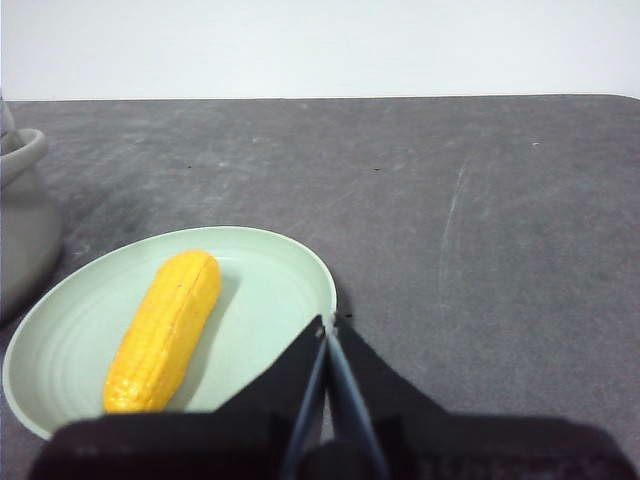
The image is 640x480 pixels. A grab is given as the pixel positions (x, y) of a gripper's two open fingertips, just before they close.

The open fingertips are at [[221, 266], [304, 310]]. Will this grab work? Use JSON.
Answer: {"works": false, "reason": "slips"}

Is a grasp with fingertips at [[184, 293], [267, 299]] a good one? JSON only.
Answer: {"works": false, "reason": "finger_hits_object"}

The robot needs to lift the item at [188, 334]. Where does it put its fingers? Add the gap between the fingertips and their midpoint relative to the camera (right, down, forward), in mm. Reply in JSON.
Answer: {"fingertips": [[83, 407], [231, 339]], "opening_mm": 87, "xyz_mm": [-98, 79, 268]}

